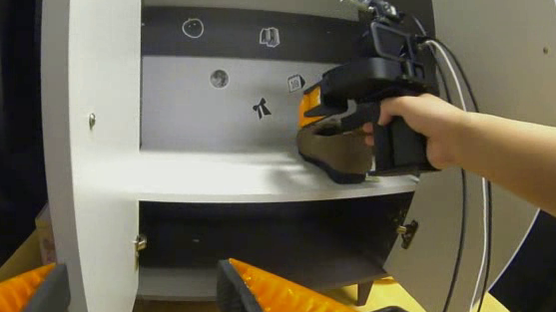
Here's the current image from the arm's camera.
What's the range from the camera to the surface at (6, 92)?

The camera's distance to the surface at (6, 92) comes out to 25.0 inches.

Seen from the camera, which is farther off, the surface at (12, 9) or the surface at (3, 169)?

Comparing the surface at (12, 9) with the surface at (3, 169), the object at greater depth is the surface at (3, 169).

Would you say the surface at (0, 143) or the surface at (163, 267) is farther from the camera?

From the camera's viewpoint, the farther of the surface at (0, 143) and the surface at (163, 267) is the surface at (0, 143).

What depth would a depth sensor at the camera report for the surface at (51, 97)?

The distance between the lens and the surface at (51, 97) is 4.7 inches.

What distance is the surface at (24, 17) from the camera at?

In camera coordinates, the surface at (24, 17) has a depth of 23.3 inches.

